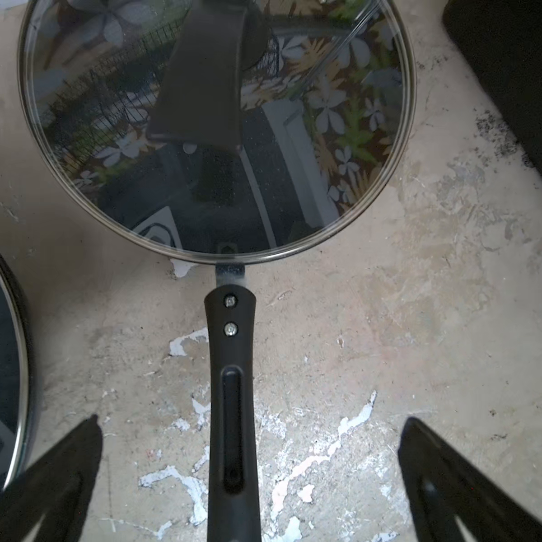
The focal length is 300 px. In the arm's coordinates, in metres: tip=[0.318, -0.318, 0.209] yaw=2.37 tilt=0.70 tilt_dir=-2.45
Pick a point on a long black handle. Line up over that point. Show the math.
Long black handle: pixel (234, 497)
Where the gripper would land: (240, 389)
Offset right in the image ≈ -0.004 m
Offset up in the image ≈ -0.051 m
Image right, in the arm's axes = (cos(yaw), sin(yaw)) = (cos(2.37), sin(2.37)) = (-0.717, 0.697)
Image up, in the arm's axes = (-sin(yaw), cos(yaw)) = (-0.697, -0.717)
Move = offset right * image right + offset up * image up = -0.004 * (-0.717, 0.697) + (-0.051) * (-0.697, -0.717) = (0.038, 0.034) m
New position = tip + move = (0.318, -0.318) + (0.038, 0.034) = (0.356, -0.284) m
Distance to move = sqrt(0.038^2 + 0.034^2) = 0.051 m
Lined up already (within 0.02 m)? 0.051 >= 0.02, so no
